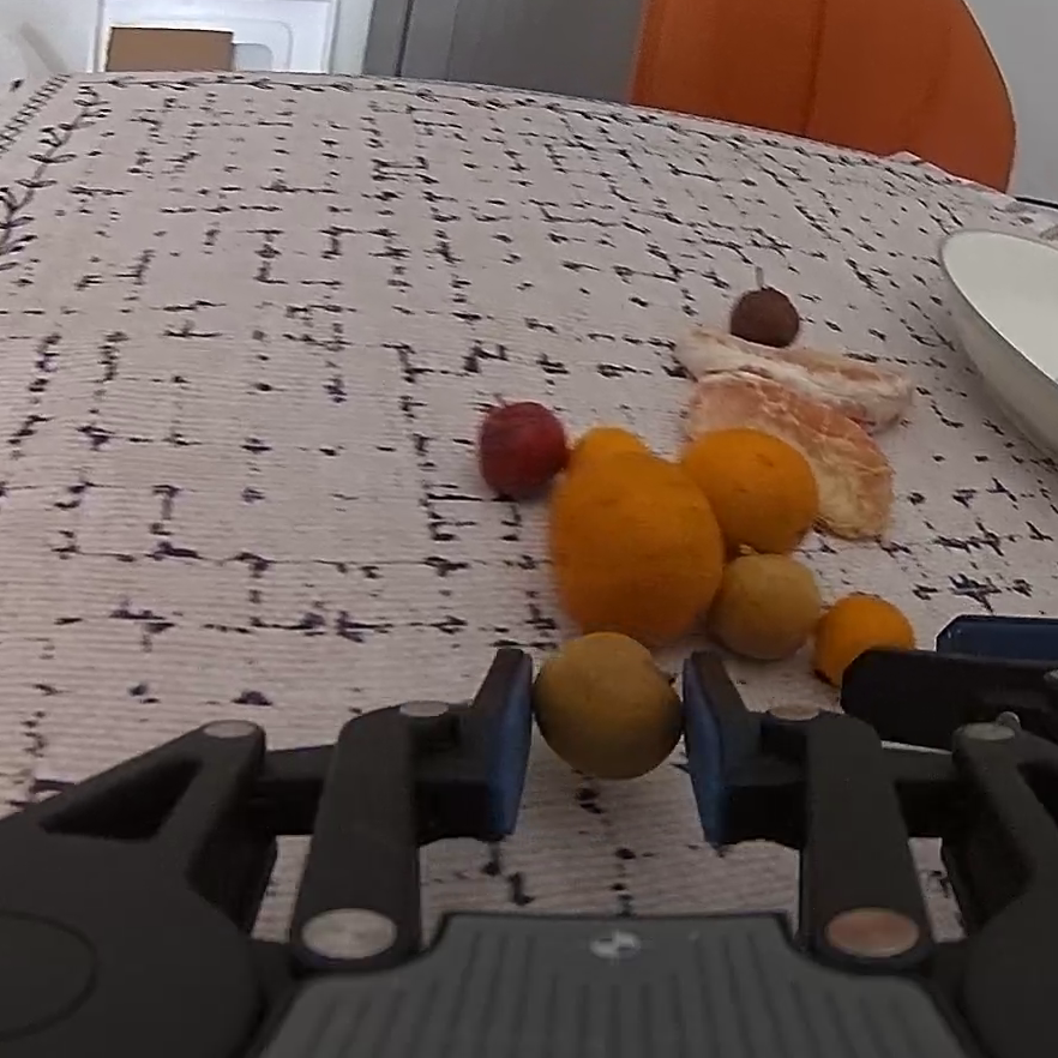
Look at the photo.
Query: Were the two exactly the same model, which would appear bigger in this gripper's view, the small red fruit at pixel (x=524, y=443) or the brownish-yellow fruit at pixel (x=605, y=702)?
Result: the brownish-yellow fruit
Query: If the picture were mirrored top-to-bottom, would the small red fruit at pixel (x=524, y=443) then sit nearer the top edge than the brownish-yellow fruit at pixel (x=605, y=702)?
Result: no
Query: Were the two exactly the same model, which would appear tinier in this gripper's view, the small red fruit at pixel (x=524, y=443) or the brownish-yellow fruit at pixel (x=605, y=702)?
Result: the small red fruit
